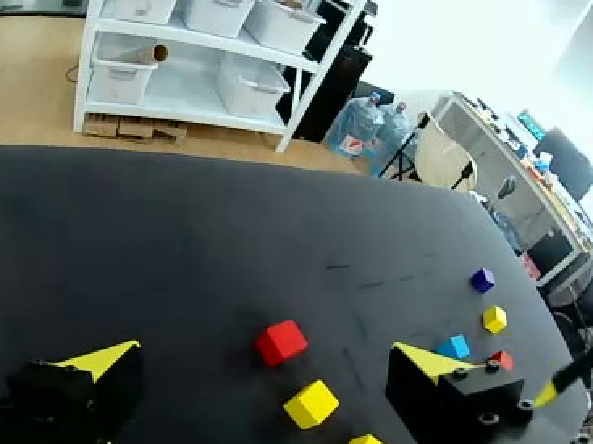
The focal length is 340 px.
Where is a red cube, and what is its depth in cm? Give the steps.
Pixel: (283, 341)
Endpoints: (261, 352), (299, 331)
Apparent size = √((299 - 261)² + (352 - 331)²) = 43 px
Physical size ≈ 3.9 cm
Distance = focal length · physical size / apparent size = 340 · 3.9 / 43 = 30.8 cm
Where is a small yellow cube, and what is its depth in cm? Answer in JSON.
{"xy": [495, 320], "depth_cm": 44.2}
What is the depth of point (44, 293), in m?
0.243
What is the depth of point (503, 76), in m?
2.426
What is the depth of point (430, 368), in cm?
8.1
